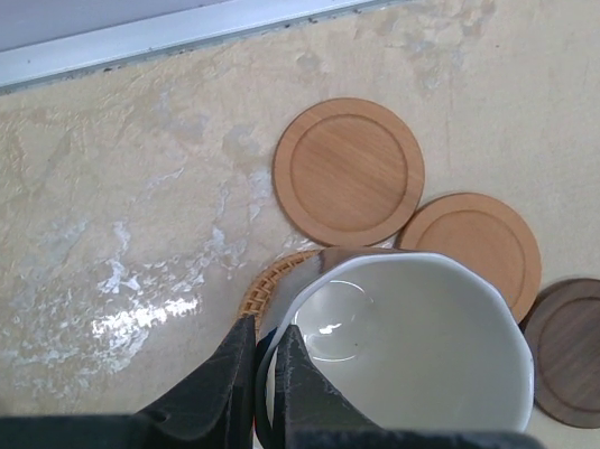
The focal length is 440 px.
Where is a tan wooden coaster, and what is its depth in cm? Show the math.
Location: (349, 177)
Edge pixels: (274, 172), (423, 172)
Span in pixels = 423 - 274 = 149 px
Actual span ≈ 8.8 cm
Distance = focal length * actual span / span in pixels = 440 * 8.8 / 149 = 26.0 cm
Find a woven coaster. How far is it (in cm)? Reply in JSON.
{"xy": [255, 303], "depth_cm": 25.1}
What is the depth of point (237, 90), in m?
0.262
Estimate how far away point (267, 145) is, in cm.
26.1
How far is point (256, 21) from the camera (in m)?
0.267
